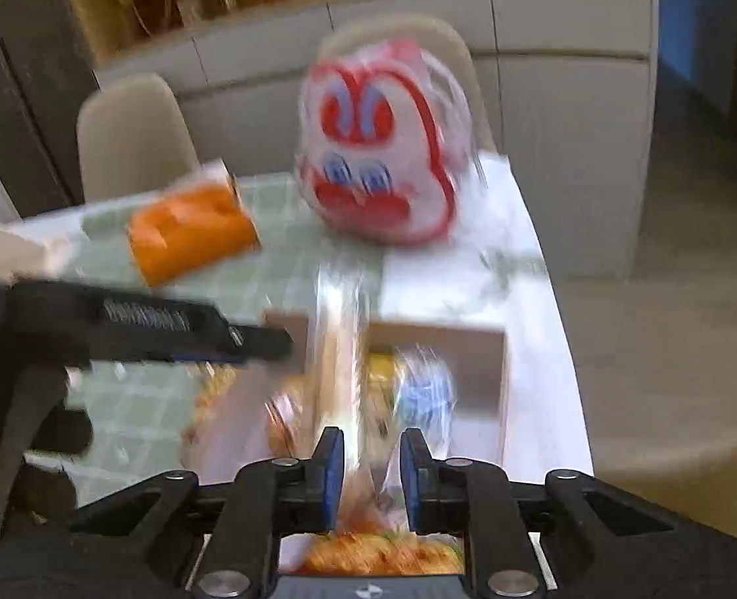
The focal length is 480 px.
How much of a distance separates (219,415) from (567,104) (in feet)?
3.974

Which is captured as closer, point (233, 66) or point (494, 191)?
point (494, 191)

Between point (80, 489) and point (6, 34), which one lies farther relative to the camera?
point (6, 34)

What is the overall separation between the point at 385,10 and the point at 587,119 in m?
0.608

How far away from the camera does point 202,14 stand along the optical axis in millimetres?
1294

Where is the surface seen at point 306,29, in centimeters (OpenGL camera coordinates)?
(-16.6, 73.0, -117.7)

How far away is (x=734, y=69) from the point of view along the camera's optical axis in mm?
2006

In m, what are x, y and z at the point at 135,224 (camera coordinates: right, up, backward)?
(-0.284, 0.094, -0.548)

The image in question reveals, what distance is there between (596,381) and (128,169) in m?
1.515

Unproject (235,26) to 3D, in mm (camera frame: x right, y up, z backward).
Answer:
(-374, 772, -1194)

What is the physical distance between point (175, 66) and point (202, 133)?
238 millimetres

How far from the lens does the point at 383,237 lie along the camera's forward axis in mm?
535

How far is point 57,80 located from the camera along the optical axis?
4.565 feet

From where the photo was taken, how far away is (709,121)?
2.295m

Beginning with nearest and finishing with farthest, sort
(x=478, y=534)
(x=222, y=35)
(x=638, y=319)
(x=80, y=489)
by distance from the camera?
(x=478, y=534) → (x=80, y=489) → (x=222, y=35) → (x=638, y=319)

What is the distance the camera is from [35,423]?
0.151 metres

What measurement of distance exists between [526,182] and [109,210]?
43.73 inches

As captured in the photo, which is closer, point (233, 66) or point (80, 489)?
point (80, 489)

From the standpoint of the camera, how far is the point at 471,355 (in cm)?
35.6

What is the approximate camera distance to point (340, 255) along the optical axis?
1.794ft

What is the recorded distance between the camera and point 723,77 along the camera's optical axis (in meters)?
2.133

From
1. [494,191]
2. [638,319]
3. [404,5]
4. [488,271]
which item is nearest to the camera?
[488,271]

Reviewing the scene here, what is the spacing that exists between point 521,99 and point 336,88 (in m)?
0.912
